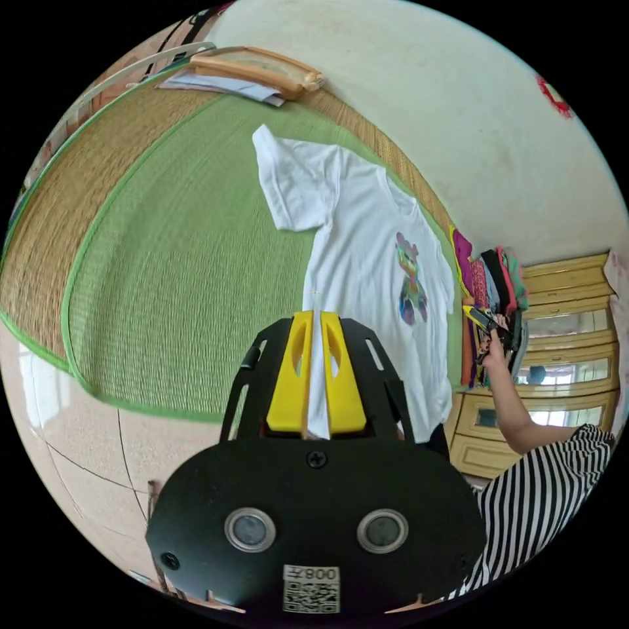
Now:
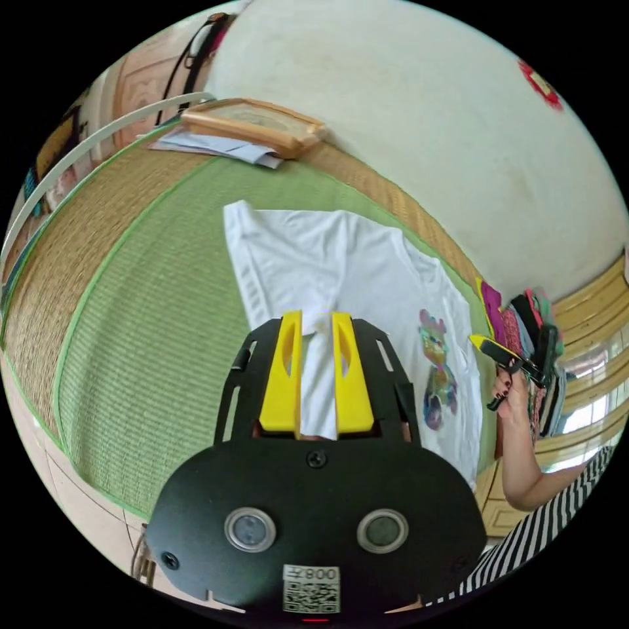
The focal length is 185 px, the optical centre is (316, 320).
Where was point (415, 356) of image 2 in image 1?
[393, 266]
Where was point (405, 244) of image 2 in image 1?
[388, 180]
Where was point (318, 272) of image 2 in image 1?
[320, 187]
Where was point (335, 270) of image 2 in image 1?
[333, 188]
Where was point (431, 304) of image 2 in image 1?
[406, 231]
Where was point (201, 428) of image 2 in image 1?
[236, 292]
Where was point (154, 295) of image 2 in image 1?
[190, 192]
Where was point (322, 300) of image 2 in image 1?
[325, 207]
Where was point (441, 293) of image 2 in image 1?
[415, 226]
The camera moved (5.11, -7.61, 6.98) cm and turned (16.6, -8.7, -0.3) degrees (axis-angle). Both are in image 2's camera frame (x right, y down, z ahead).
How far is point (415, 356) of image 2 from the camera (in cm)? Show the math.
Match in image 1: (393, 266)
Lens distortion: too large to triangulate
Depth ≈ 29.8 cm
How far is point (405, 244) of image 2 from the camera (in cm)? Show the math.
Match in image 1: (388, 180)
Lens distortion: too large to triangulate
Depth ≈ 40.4 cm
